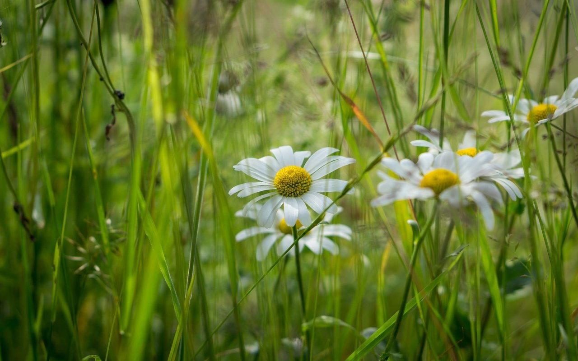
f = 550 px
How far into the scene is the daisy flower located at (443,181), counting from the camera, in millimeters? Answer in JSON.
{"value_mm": 197}
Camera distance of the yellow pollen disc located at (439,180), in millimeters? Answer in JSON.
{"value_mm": 198}
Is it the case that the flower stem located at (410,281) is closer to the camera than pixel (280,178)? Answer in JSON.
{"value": true}
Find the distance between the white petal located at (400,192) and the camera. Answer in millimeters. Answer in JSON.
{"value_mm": 187}
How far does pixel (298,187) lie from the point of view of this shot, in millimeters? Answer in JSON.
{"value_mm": 239}
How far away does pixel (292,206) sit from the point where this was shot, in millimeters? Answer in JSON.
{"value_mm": 226}
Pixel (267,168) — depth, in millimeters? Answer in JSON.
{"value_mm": 241}
